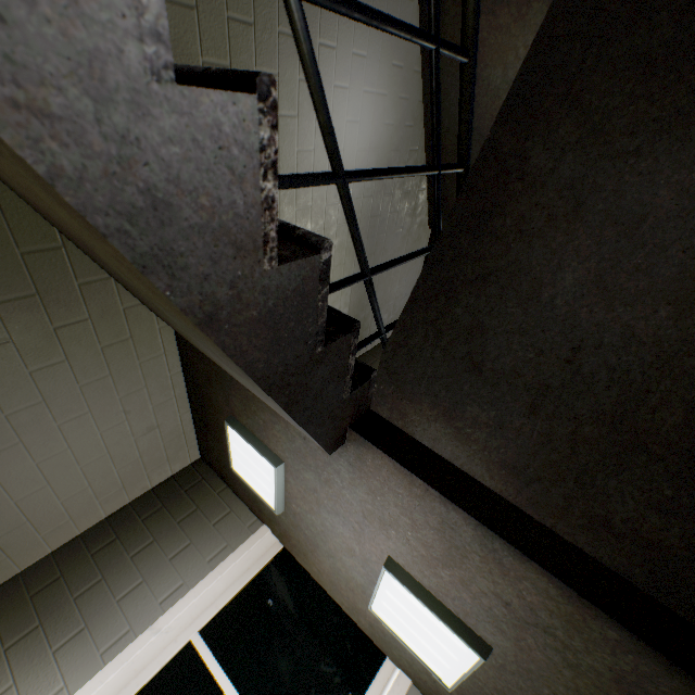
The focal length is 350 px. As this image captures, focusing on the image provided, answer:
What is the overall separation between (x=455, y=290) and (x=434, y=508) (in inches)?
32.1

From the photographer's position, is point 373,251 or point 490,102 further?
point 373,251

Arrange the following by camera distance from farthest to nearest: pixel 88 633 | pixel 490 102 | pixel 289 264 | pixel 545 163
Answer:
pixel 490 102 → pixel 88 633 → pixel 545 163 → pixel 289 264

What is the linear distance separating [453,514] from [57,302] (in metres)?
2.09

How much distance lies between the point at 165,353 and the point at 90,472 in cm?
94

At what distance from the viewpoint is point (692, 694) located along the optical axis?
92 cm

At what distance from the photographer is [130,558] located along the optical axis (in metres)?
2.39

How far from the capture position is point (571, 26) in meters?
1.14

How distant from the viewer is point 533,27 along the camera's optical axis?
238 centimetres

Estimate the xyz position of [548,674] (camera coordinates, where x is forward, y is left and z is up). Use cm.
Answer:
(124, -72, -117)

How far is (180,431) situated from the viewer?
9.13ft

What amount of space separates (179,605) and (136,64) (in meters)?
2.76

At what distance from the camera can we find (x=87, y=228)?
55cm

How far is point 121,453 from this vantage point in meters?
2.45

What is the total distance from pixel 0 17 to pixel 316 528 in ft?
7.30

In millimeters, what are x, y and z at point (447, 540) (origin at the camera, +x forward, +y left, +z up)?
(1321, -382, -733)

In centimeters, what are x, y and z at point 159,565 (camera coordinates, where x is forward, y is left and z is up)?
(238, 129, -149)

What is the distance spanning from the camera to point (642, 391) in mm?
977

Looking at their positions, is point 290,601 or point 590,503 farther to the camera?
point 290,601

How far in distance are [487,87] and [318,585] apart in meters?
4.11

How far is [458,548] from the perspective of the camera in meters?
1.30

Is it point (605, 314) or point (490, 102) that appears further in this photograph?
point (490, 102)

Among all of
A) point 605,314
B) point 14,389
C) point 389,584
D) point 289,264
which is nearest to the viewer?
point 289,264
